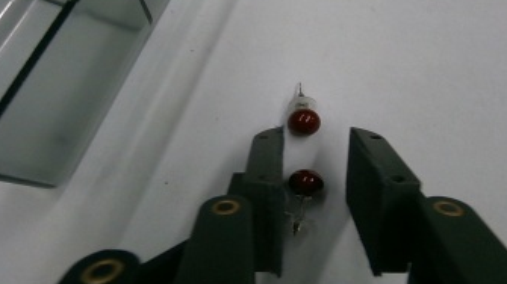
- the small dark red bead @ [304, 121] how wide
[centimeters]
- 1.1 centimetres
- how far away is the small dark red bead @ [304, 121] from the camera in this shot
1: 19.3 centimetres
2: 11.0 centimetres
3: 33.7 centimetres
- 2
